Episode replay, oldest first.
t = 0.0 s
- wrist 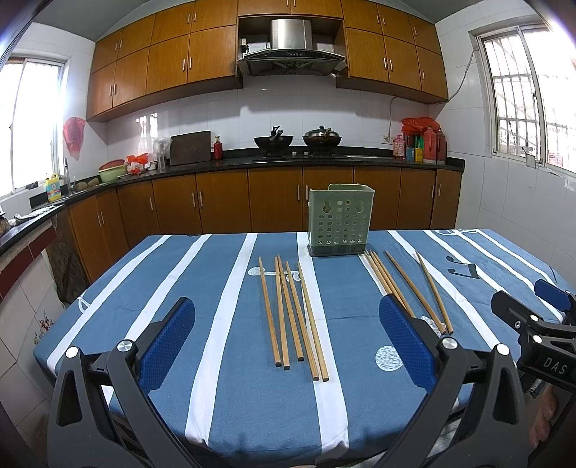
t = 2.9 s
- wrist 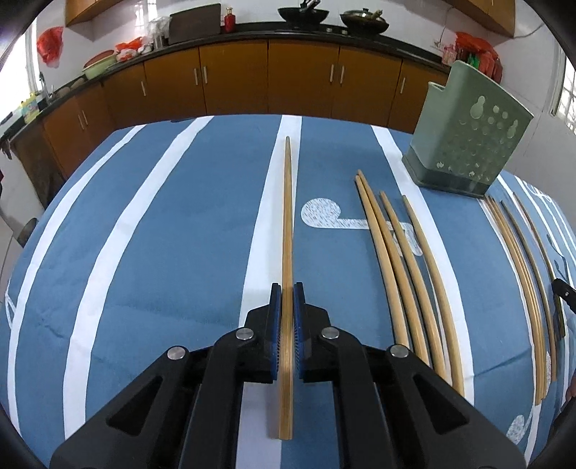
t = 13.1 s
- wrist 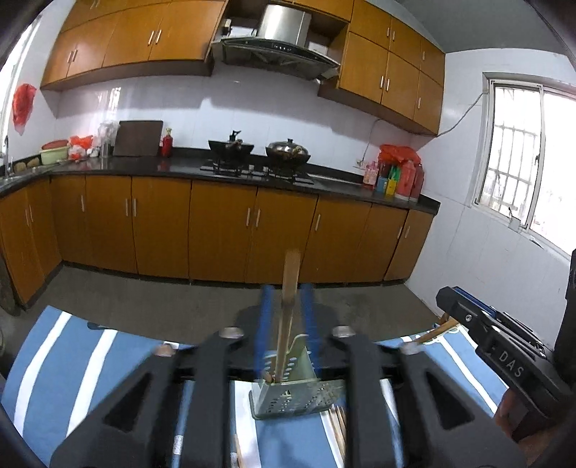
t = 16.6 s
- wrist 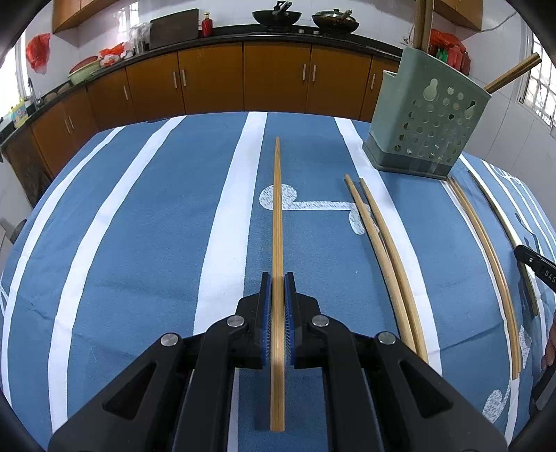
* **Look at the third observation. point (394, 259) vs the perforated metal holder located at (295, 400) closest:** The perforated metal holder located at (295, 400).
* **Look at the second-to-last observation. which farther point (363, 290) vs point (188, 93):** Point (363, 290).
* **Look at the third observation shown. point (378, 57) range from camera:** 1.20 m.
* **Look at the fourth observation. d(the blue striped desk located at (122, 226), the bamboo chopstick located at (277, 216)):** 0.14 m.
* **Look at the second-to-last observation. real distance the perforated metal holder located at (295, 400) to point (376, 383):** 0.24 m.
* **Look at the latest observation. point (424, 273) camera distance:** 0.14 m.
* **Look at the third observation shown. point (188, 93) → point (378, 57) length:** 1.49 m.
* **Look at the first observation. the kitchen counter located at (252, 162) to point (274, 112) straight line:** 0.73 m.
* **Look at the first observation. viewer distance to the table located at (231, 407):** 0.17 m.
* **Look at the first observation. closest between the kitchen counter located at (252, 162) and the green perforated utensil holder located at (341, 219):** The green perforated utensil holder.
